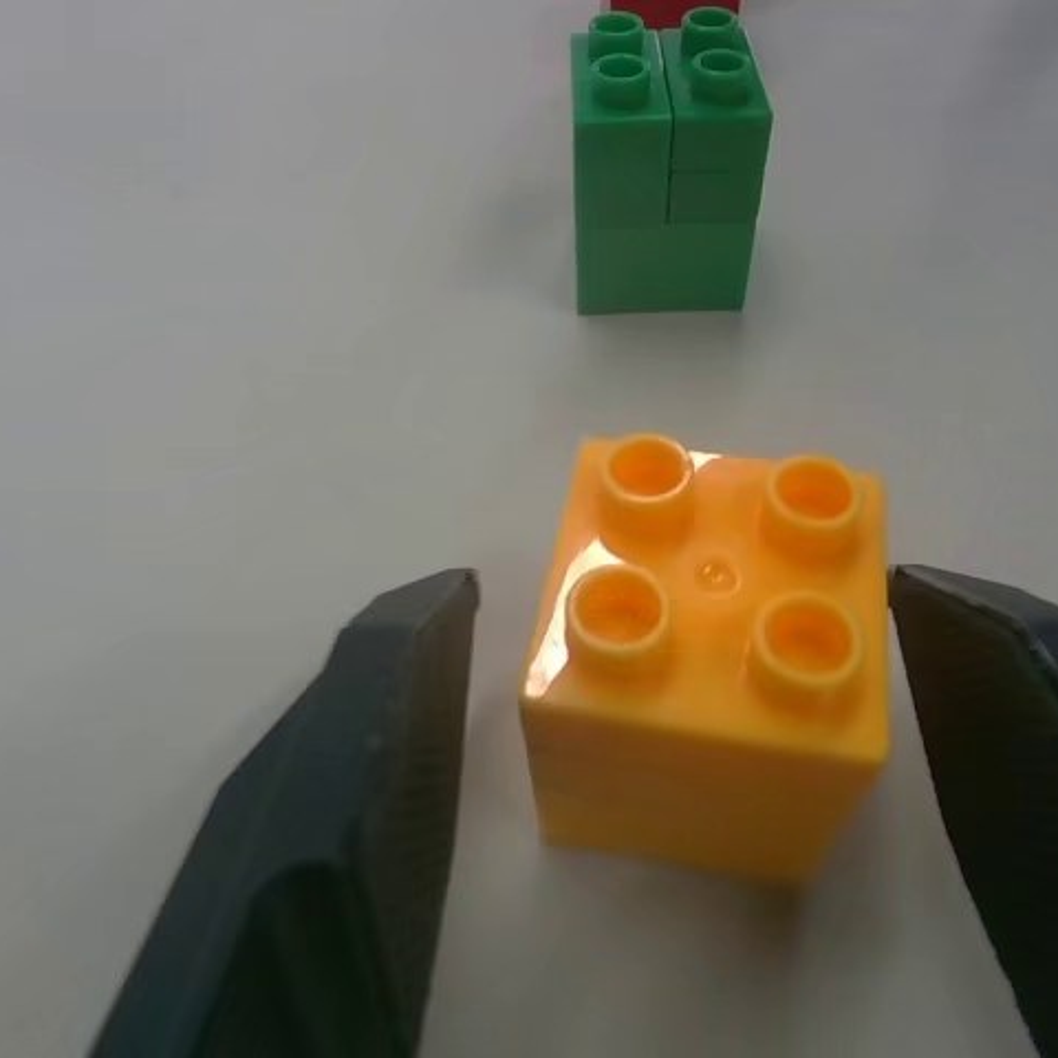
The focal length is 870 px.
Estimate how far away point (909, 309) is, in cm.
15.4
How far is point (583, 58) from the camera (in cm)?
14.3
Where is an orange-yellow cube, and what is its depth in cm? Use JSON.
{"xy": [704, 693], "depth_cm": 7.7}
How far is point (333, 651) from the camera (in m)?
0.076
